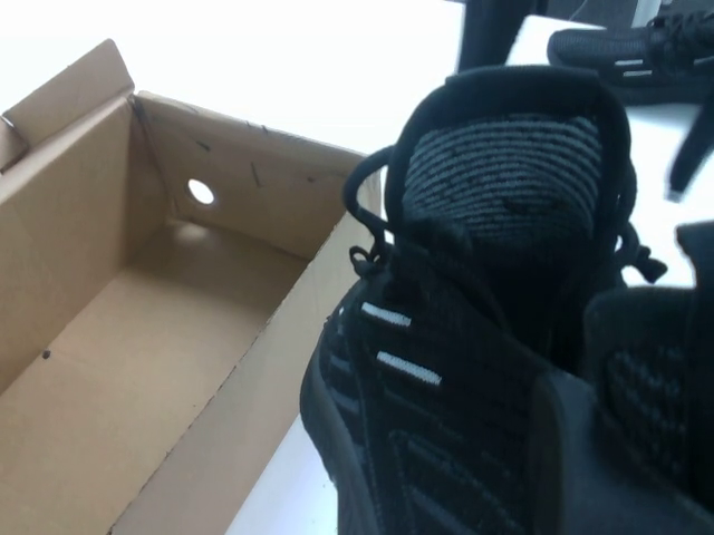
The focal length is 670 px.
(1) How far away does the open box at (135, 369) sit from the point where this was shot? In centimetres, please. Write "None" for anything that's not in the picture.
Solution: 48.0 cm, roughly.
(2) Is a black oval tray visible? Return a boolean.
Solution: False
